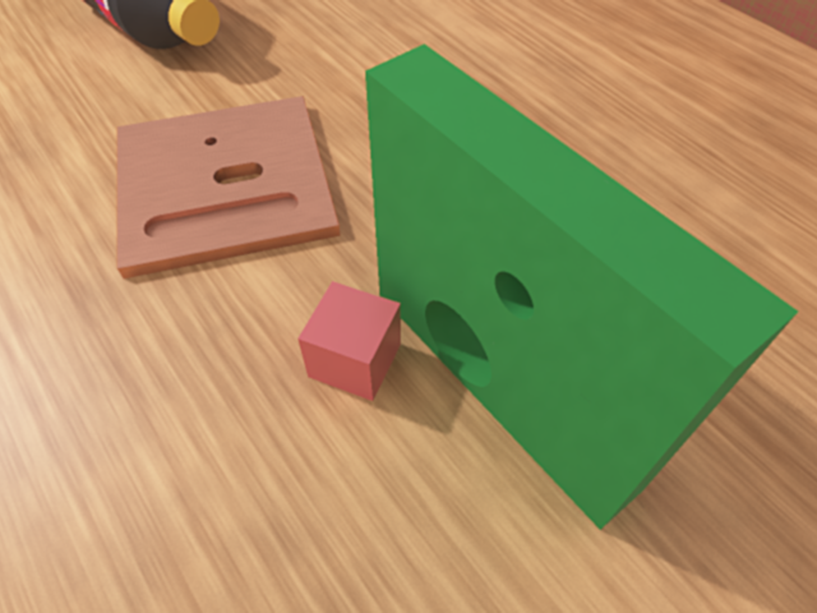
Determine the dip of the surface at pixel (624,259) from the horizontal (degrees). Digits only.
0
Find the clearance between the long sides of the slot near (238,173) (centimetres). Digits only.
1.5
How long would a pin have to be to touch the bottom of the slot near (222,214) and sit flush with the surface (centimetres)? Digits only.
0.4
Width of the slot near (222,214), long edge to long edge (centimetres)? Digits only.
1.7
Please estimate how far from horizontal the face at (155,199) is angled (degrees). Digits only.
0
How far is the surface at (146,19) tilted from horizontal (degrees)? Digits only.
89
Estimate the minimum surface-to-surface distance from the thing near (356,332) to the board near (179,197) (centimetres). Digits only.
5.8
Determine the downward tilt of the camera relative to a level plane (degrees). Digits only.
55
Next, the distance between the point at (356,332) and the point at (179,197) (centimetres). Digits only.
15.6
